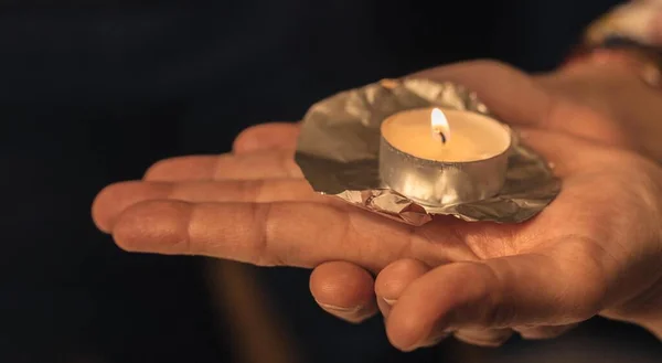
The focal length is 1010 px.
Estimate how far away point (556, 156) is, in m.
0.305
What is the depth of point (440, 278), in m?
0.232
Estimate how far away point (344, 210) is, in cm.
27.8
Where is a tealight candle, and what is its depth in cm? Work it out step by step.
Location: (444, 156)
Edge pixels: (380, 152), (506, 159)
Span in the image = √((506 - 380)² + (159 - 152)²) = 126 px
Actual span ≈ 3.7 cm
Depth = focal length × actual span / span in the image = 1010 × 3.7 / 126 = 29.7 cm
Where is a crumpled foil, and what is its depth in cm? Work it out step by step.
Location: (359, 152)
Edge pixels: (303, 128), (557, 192)
Span in the image = √((557 - 303)² + (192 - 128)²) = 262 px
Actual span ≈ 7.8 cm
Depth = focal length × actual span / span in the image = 1010 × 7.8 / 262 = 30.1 cm
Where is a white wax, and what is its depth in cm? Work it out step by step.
Location: (459, 141)
Edge pixels: (382, 130), (510, 140)
Span in the image = √((510 - 382)² + (140 - 130)²) = 128 px
Actual span ≈ 3.8 cm
Depth = focal length × actual span / span in the image = 1010 × 3.8 / 128 = 30.0 cm
